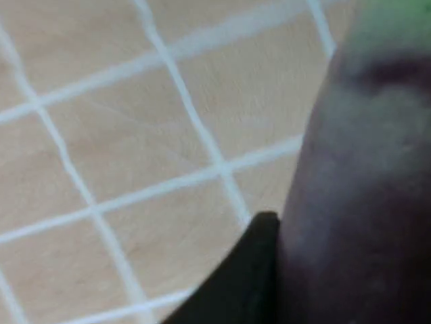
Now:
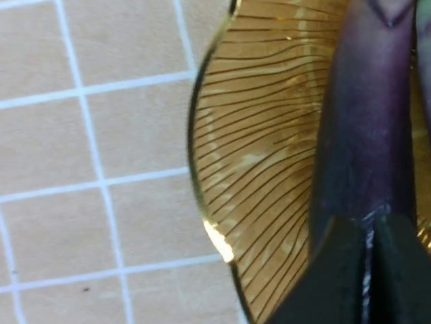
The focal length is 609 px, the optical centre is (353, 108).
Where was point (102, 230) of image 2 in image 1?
out of view
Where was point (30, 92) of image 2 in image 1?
out of view
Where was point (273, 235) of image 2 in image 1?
out of view
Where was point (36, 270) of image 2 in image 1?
out of view
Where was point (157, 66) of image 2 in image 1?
out of view
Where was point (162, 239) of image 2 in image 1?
out of view
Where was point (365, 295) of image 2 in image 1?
on the gripper
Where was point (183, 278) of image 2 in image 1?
out of view
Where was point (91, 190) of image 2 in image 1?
out of view
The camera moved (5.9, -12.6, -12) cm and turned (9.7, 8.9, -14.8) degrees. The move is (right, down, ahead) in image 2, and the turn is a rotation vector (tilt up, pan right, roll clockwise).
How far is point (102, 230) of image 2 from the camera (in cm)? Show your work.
In image 1: out of view, so can't triangulate
Depth ≈ 26.0 cm
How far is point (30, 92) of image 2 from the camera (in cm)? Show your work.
In image 1: out of view, so can't triangulate
Depth ≈ 25.3 cm
